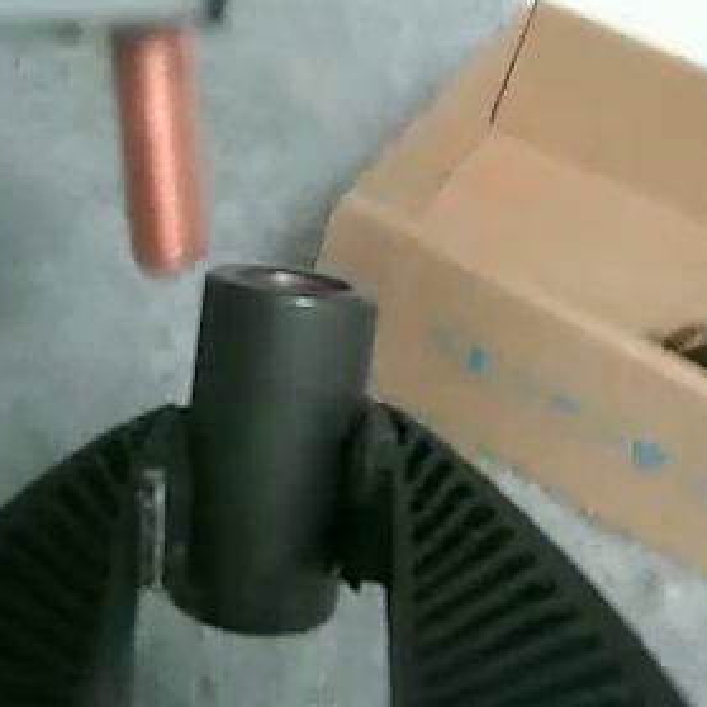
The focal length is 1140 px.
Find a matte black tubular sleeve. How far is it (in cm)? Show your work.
Position in the image: (287, 335)
Edges: (241, 633), (295, 272)
Size in pixels = sqrt((295 - 241)^2 + (633 - 272)^2) = 365 px
Real size ≈ 3.6 cm
Depth = focal length * real size / size in pixels = 1140 * 3.6 / 365 = 11.2 cm
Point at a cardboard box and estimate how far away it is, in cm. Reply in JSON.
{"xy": [596, 196], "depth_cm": 38.6}
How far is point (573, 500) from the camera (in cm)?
27.9
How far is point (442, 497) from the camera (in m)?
0.110
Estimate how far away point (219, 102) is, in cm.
38.5
